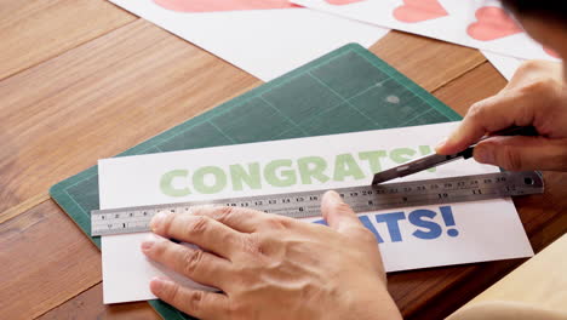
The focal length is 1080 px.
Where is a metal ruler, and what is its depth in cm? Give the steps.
Position in the image: (349, 196)
Edges: (91, 222), (542, 182)
Apparent span = sqrt((542 - 91)**2 + (222 - 182)**2) = 453 px
Physical span ~ 31.7 cm
Depth = focal length * physical span / apparent span = 1080 * 31.7 / 453 = 75.6 cm
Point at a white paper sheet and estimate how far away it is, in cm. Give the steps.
Position in the image: (338, 170)
Edges: (102, 195), (513, 206)
Apparent span = sqrt((513 - 102)**2 + (206 - 195)**2) = 411 px
Physical span ~ 28.7 cm
Depth = focal length * physical span / apparent span = 1080 * 28.7 / 411 = 75.4 cm
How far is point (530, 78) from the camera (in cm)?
76.4
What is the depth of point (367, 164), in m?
0.778
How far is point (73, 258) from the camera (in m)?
0.715
